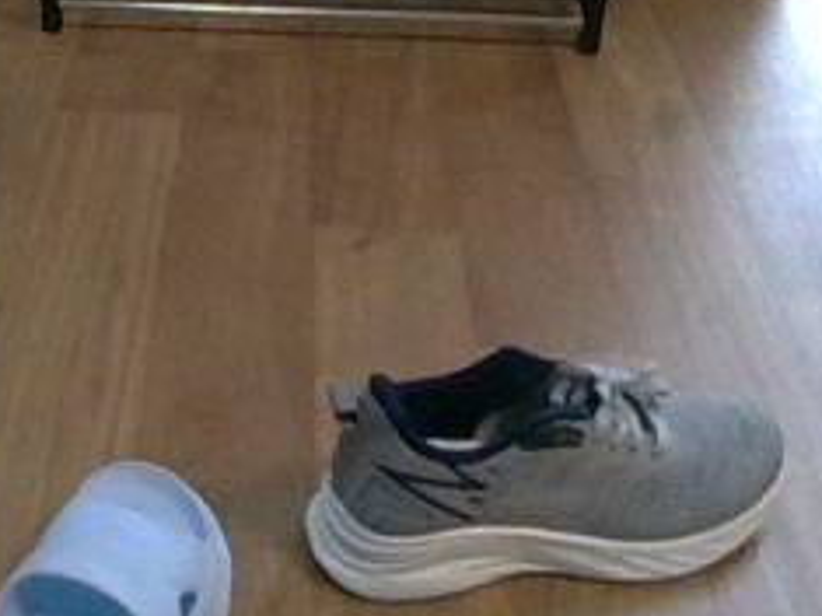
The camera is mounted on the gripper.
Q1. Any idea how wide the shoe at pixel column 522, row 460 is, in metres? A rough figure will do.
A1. around 0.11 m

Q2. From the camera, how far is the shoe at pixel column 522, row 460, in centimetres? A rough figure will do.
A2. around 71 cm

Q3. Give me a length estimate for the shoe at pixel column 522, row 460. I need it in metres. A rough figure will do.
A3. around 0.26 m

